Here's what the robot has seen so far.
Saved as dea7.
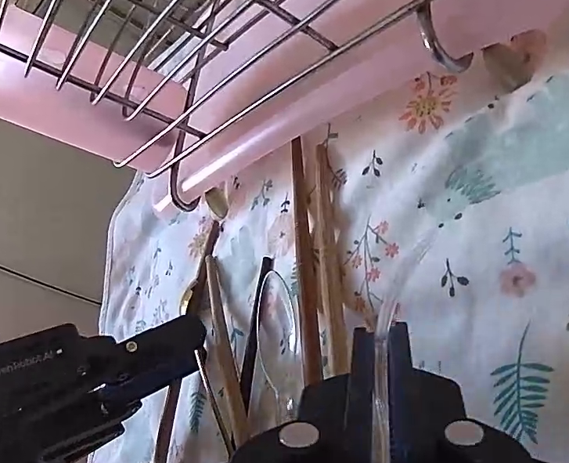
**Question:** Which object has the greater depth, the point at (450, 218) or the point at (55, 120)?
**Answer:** the point at (55, 120)

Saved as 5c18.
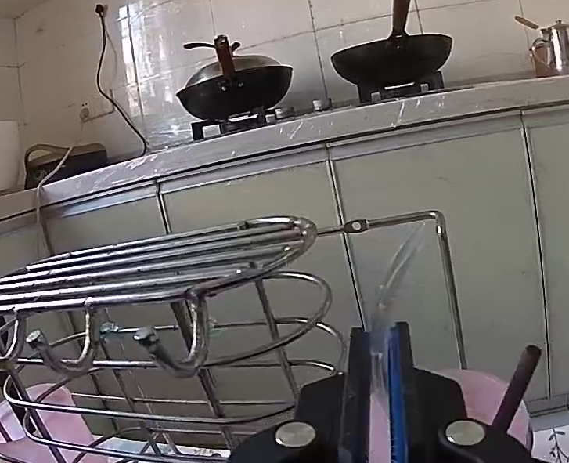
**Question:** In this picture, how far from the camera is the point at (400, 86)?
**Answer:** 115.8 cm

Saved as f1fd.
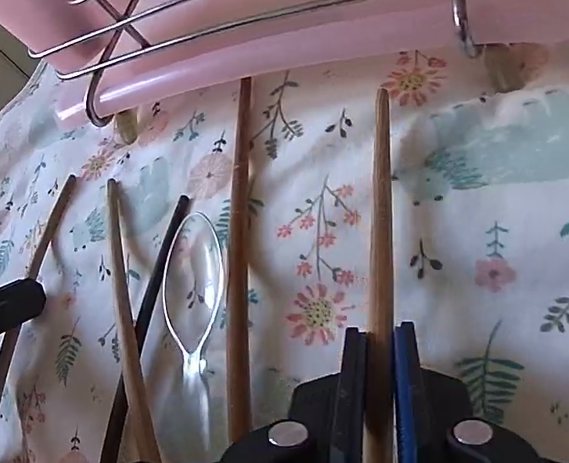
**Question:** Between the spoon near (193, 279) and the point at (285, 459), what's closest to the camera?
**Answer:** the point at (285, 459)

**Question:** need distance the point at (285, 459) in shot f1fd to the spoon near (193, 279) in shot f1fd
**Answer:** 11.2 cm

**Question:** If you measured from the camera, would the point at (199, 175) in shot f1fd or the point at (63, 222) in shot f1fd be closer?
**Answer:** the point at (199, 175) in shot f1fd

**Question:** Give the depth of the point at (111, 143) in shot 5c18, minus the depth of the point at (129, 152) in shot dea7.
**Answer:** 144.8 cm

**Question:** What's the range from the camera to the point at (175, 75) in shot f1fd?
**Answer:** 19.3 cm

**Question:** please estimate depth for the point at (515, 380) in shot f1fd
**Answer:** 11.4 cm

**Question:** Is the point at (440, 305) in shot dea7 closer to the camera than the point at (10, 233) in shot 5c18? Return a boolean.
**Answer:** true

